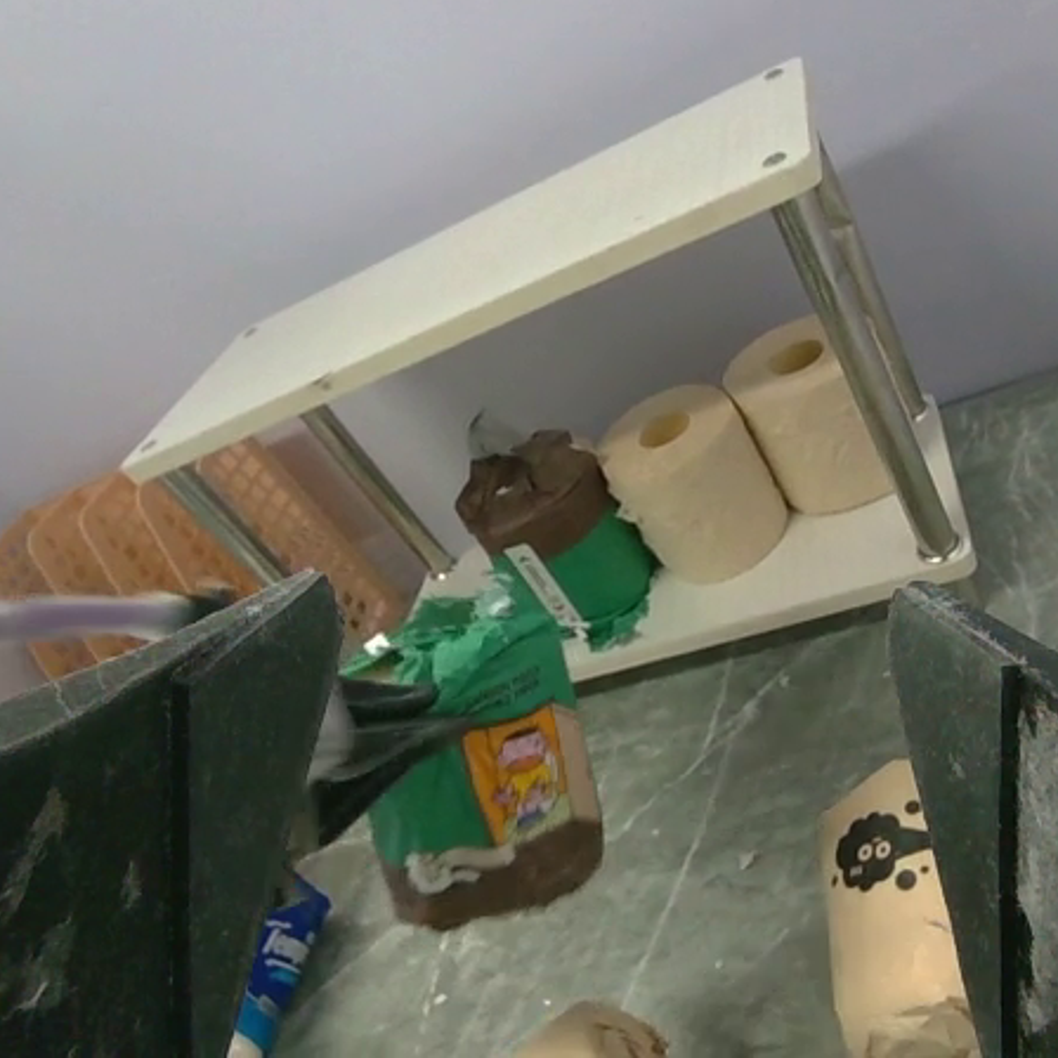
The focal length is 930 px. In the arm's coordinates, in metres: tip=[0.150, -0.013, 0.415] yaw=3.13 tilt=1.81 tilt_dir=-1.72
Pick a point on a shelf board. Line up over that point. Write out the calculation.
Shelf board: pixel (738, 154)
Spot straight below the gripper: below the picture
Gap right in the picture ≈ 0.027 m
Gap up in the picture ≈ 0.402 m
Picture right, in the arm's axes = (cos(yaw), sin(yaw)) = (cos(3.13), sin(3.13)) = (-1.000, 0.012)
Picture up, in the arm's axes = (-sin(yaw), cos(yaw)) = (-0.012, -1.000)
Move = gap right × picture right + gap up × picture up = 0.027 × (-1.000, 0.012) + 0.402 × (-0.012, -1.000) = (-0.032, -0.402) m
New position = tip + move = (0.150, -0.013) + (-0.032, -0.402) = (0.118, -0.415) m
Length of the move = √((-0.032)² + (-0.402)²) = 0.403 m
Lined up already (within 0.02 m)? 0.403 ≥ 0.02, so no
